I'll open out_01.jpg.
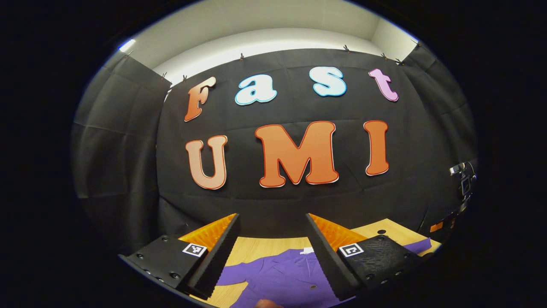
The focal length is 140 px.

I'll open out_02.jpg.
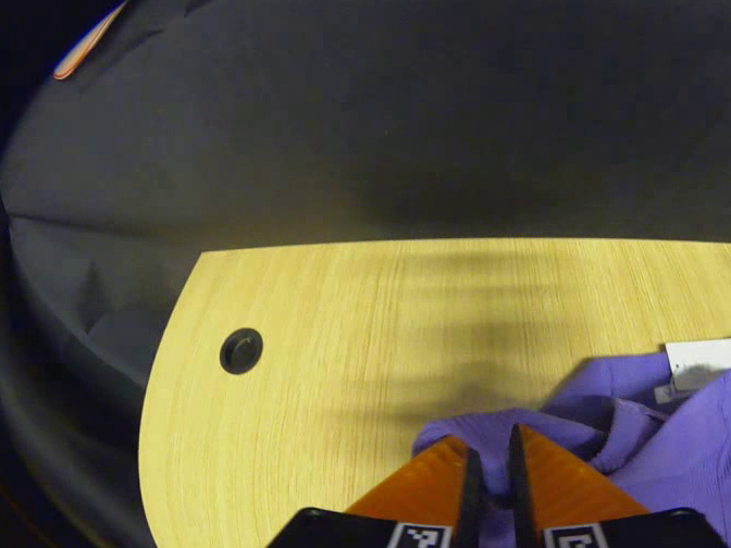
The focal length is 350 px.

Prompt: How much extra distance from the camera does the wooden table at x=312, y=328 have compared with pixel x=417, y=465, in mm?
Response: 240

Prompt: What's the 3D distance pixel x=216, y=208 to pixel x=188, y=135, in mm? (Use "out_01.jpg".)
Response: 557

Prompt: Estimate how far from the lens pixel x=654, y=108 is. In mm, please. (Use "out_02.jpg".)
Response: 149

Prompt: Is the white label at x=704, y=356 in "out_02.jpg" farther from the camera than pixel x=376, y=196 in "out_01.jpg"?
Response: Nope.

